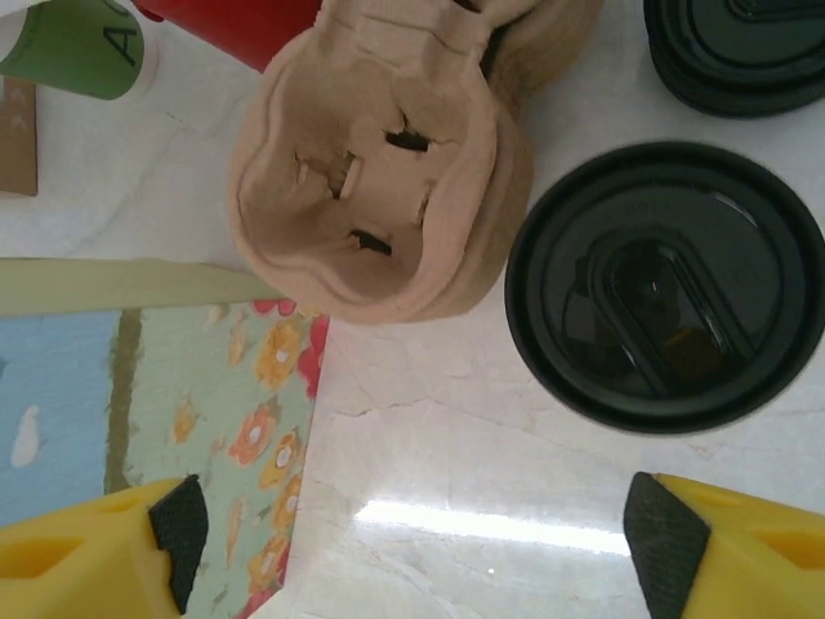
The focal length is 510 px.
Prompt: If you cut the photo vertically between the takeout coffee and the pulp carrier, would the pulp carrier be on the right-hand piece?
1. yes
2. no
Response: 2. no

Prompt: If the picture were rotated 90 degrees to the right, would the pulp carrier sit above or below the takeout coffee?
1. below
2. above
Response: 2. above

